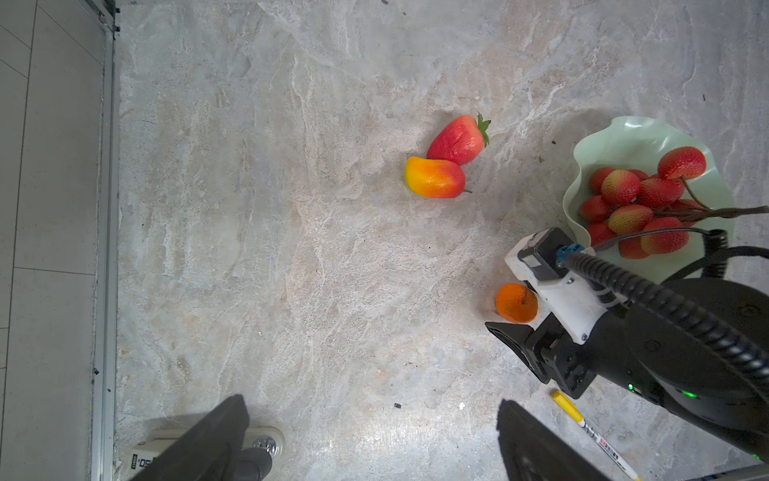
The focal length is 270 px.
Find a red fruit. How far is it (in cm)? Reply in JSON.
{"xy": [460, 142], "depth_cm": 35.9}
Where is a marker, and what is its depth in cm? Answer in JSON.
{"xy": [580, 421], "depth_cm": 35.4}
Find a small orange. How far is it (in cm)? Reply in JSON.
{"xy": [516, 303], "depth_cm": 35.4}
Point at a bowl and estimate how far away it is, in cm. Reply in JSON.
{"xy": [634, 142], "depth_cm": 39.1}
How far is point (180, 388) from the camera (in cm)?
32.3
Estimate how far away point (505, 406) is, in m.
0.09
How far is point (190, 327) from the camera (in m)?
0.33
